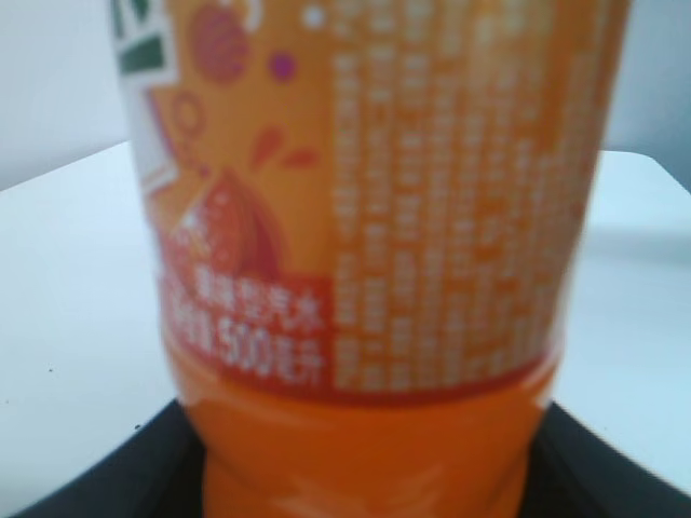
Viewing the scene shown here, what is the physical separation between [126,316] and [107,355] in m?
0.024

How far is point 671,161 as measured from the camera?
407mm

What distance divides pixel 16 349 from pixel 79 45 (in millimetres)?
312

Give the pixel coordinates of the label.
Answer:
(378,216)

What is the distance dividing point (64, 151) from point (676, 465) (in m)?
0.462

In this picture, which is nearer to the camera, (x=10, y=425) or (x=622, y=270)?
(x=10, y=425)

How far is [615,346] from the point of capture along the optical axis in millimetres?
187

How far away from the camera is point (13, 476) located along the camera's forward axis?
0.138 metres

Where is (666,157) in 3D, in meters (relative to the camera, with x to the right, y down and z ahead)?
(0.242, -0.064, 0.405)

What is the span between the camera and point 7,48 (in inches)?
15.49

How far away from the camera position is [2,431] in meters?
0.153

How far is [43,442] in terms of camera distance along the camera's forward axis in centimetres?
15.0

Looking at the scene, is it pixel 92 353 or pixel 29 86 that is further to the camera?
pixel 29 86

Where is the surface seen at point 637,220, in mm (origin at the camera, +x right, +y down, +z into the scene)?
(152, -11, 278)

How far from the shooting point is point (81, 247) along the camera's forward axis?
0.262 metres

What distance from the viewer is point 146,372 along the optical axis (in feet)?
0.580

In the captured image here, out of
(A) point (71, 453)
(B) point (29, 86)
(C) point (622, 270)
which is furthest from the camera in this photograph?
(B) point (29, 86)

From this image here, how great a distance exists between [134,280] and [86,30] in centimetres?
27.6
